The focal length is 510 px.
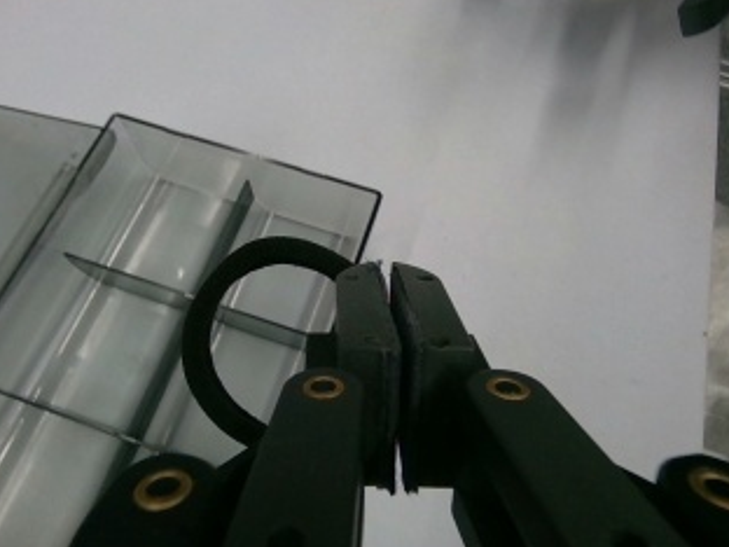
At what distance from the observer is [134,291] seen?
0.729 feet

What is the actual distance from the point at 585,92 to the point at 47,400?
1.054 feet

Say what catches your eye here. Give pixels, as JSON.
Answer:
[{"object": "open clear box", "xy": [134, 333]}, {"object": "black ring", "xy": [220, 344]}]

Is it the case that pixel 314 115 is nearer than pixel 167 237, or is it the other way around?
pixel 167 237

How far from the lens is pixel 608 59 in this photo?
31.3cm

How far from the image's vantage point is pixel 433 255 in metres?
0.251

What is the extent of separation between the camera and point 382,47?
0.993 feet

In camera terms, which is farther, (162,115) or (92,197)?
(162,115)

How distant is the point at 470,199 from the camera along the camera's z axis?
0.265 meters

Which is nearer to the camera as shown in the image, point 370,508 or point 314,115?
point 370,508

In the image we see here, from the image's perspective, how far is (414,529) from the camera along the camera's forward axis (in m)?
0.202

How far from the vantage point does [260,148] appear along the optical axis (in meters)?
0.268

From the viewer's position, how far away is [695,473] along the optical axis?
5.9 cm

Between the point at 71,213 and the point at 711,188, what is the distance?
32.0 centimetres

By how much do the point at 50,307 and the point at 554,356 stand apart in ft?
0.752

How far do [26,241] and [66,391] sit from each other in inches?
2.58

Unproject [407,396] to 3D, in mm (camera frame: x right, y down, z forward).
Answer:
(7, 19, 79)

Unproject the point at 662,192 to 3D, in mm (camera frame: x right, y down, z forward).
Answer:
(158, -43, 277)
